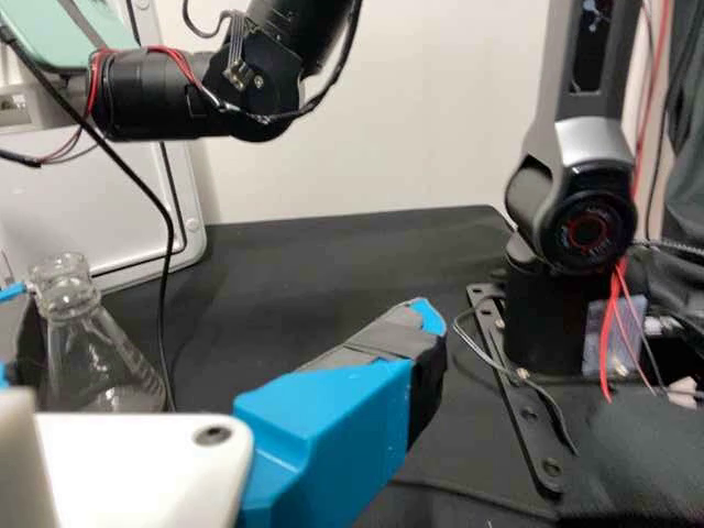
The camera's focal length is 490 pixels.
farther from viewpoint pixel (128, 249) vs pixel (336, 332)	pixel (128, 249)
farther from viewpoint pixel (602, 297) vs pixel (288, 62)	pixel (602, 297)
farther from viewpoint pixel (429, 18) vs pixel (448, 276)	pixel (429, 18)
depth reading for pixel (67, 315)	32.8cm
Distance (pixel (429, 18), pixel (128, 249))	50.3cm
